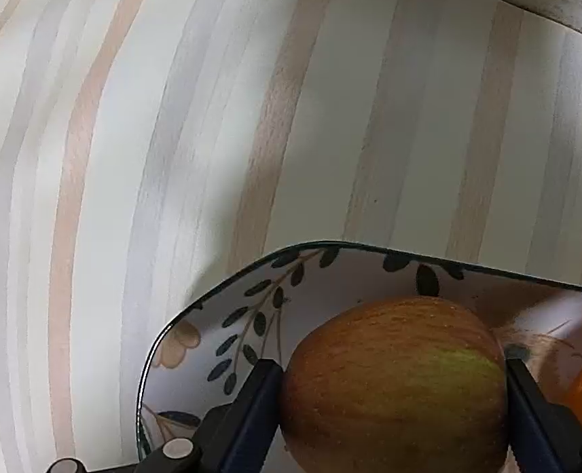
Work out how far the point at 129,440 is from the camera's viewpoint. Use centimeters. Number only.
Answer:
16
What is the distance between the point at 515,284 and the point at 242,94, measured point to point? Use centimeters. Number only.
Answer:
12
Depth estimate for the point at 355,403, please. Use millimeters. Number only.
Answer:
95
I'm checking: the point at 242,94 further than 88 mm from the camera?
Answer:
Yes.
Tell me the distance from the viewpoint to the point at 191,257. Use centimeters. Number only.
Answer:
16
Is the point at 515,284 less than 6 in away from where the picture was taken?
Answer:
Yes.
